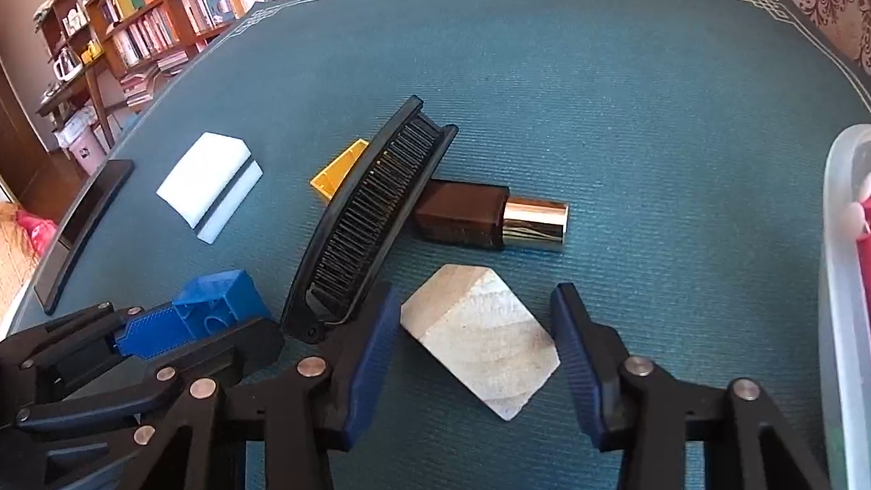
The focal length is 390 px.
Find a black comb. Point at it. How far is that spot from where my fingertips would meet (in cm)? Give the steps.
Where the fingertips would meet: at (477, 302), depth: about 12.9 cm
Black comb: at (369, 218), depth: about 13.5 cm
Ahead = object depth - fingertip depth = 13.5 - 12.9 = 0.6 cm
Right of the fingertips: about -3.9 cm
Down from the fingertips: about -2.8 cm
Total distance = sqrt(ahead^2 + right^2 + down^2) = sqrt(0.6^2 + (-3.9)^2 + (-2.8)^2) = 4.8 cm
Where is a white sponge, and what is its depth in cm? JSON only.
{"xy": [210, 184], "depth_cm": 17.1}
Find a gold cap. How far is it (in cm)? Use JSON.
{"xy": [536, 222], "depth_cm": 13.4}
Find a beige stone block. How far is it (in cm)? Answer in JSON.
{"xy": [481, 343], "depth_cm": 10.6}
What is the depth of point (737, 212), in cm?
13.7
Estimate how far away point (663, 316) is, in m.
0.118
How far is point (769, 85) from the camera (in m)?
0.192
